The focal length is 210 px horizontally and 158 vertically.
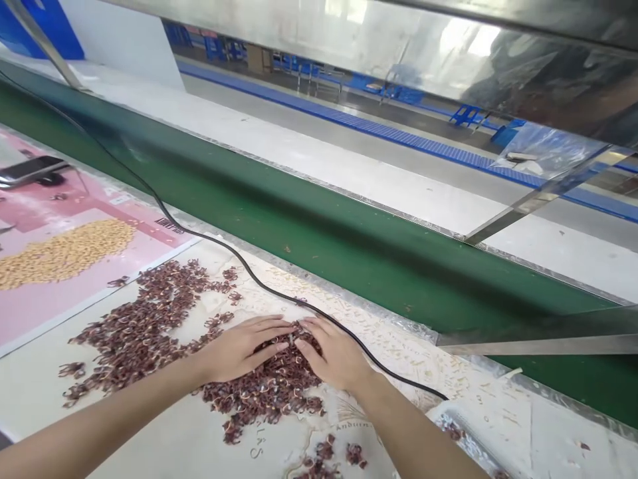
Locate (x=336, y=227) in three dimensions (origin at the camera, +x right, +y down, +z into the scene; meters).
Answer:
(0.055, -0.046, 0.635)

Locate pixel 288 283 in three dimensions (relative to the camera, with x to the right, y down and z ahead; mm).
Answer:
(-67, 134, 482)

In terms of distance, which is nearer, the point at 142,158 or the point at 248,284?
the point at 248,284

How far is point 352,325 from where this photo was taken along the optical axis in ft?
1.413

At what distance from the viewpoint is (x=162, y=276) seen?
45.9 centimetres

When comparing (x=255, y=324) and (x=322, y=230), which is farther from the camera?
(x=322, y=230)

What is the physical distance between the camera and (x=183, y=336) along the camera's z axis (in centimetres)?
38.9

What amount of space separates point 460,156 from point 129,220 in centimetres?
408.7

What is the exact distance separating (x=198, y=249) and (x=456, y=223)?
82.6 centimetres

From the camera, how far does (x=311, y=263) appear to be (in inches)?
20.99

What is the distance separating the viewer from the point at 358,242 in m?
0.604

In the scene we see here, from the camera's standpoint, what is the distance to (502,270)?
61.1cm

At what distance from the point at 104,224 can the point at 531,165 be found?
3.272ft

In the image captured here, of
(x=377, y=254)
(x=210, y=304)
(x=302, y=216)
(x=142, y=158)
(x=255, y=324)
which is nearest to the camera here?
(x=255, y=324)

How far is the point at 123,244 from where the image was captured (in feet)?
1.700

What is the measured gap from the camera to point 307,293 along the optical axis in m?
0.469

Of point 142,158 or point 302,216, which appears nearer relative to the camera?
point 302,216

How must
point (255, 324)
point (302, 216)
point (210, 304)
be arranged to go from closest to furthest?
point (255, 324) → point (210, 304) → point (302, 216)

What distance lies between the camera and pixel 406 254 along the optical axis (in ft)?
1.959

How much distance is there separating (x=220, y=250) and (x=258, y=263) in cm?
10.5

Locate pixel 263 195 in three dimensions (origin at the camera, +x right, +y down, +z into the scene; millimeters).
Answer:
(-175, -188, 696)

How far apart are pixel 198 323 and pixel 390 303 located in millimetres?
400

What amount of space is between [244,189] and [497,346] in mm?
785
